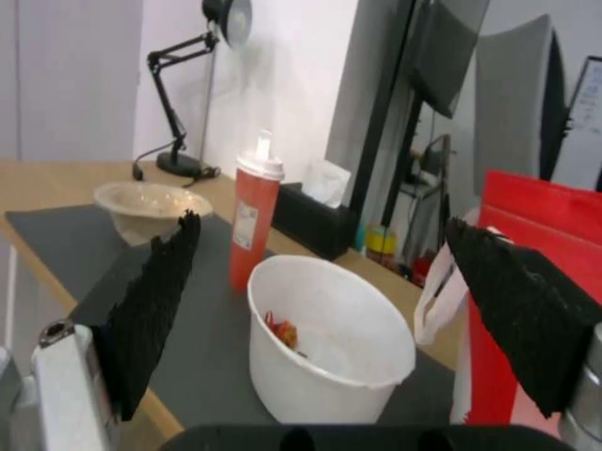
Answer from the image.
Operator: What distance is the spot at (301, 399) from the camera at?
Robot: around 0.332 meters
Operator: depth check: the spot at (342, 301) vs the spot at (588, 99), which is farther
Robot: the spot at (588, 99)
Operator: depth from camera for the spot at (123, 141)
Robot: around 1.339 meters
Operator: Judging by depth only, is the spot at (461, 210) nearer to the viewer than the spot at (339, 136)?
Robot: no
